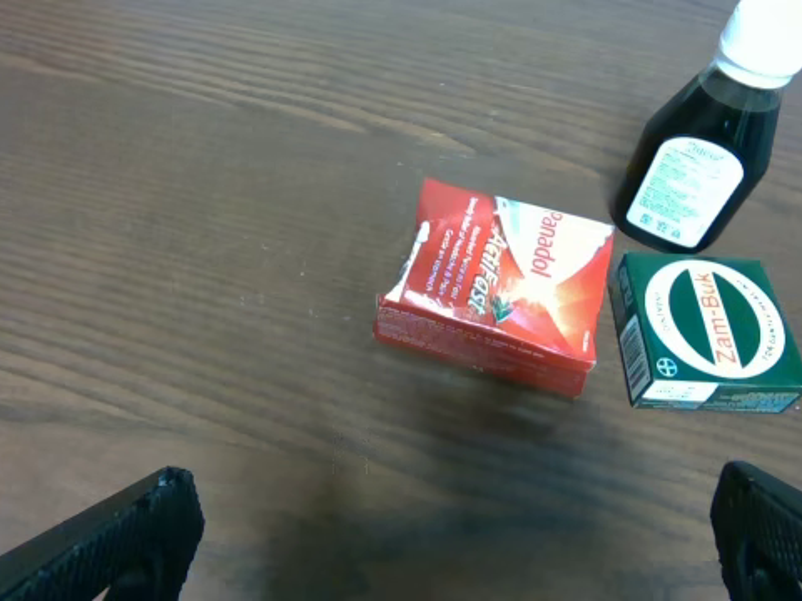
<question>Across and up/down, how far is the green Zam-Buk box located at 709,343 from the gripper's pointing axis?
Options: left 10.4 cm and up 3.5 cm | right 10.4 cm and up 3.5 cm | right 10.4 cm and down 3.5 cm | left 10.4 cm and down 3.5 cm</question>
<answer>right 10.4 cm and down 3.5 cm</answer>
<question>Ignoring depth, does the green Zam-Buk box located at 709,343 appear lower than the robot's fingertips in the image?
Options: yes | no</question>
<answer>no</answer>
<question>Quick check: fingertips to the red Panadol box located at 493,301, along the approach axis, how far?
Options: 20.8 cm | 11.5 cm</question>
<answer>11.5 cm</answer>
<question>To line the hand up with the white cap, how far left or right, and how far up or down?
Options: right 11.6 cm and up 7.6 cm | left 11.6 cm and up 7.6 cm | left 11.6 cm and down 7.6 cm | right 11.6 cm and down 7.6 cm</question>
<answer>right 11.6 cm and up 7.6 cm</answer>
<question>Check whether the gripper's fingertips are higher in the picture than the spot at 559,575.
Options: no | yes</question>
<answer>yes</answer>
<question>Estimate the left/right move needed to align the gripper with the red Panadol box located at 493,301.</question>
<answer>right 2.0 cm</answer>
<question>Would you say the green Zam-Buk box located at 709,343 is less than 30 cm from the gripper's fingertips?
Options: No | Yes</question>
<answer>Yes</answer>
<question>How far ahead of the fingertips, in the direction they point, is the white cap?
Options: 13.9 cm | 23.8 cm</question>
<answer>13.9 cm</answer>
